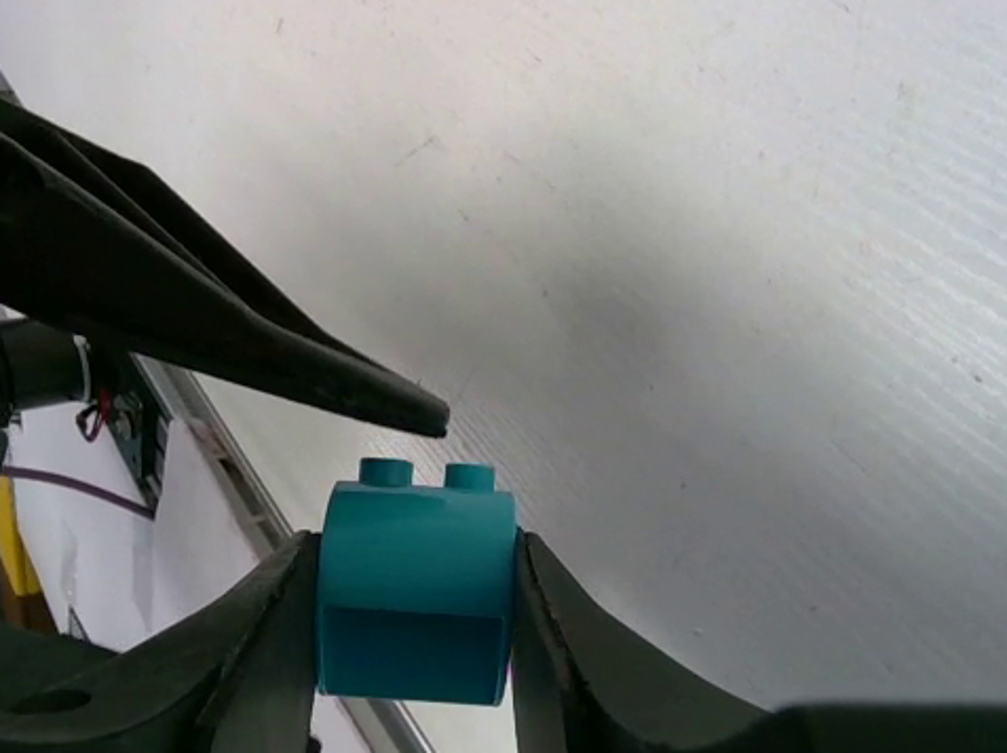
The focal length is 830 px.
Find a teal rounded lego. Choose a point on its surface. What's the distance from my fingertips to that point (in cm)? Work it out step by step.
Where the fingertips would meet: at (419, 549), depth: about 14.9 cm
Teal rounded lego: at (419, 560), depth: about 13.4 cm
Forward = object depth - fingertip depth = 13.4 - 14.9 = -1.5 cm
Right of the fingertips: about 0.1 cm
Down from the fingertips: about 0.0 cm
Total distance = sqrt(forward^2 + right^2 + down^2) = sqrt((-1.5)^2 + 0.1^2 + 0.0^2) = 1.5 cm
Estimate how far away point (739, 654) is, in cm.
20.2
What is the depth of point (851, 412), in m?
0.165
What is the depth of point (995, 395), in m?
0.144
